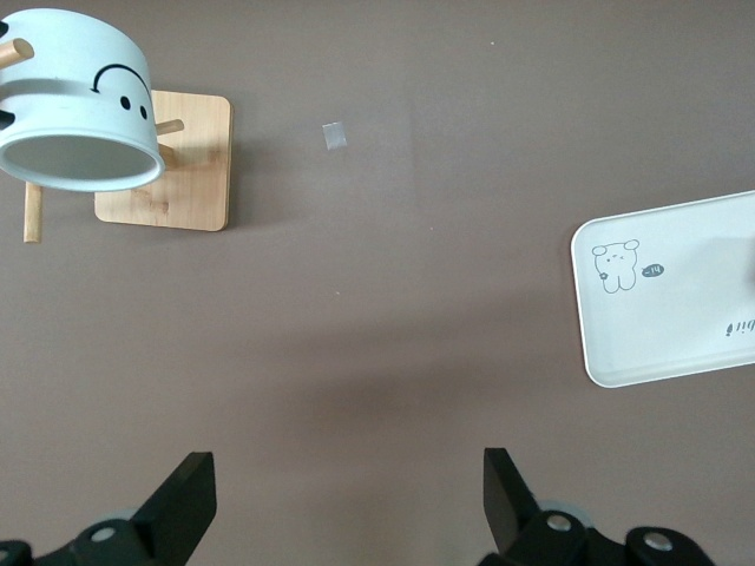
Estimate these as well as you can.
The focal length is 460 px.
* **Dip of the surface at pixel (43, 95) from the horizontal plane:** 13°
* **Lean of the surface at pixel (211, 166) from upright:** 89°
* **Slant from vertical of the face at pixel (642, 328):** 89°
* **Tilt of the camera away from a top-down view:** 7°
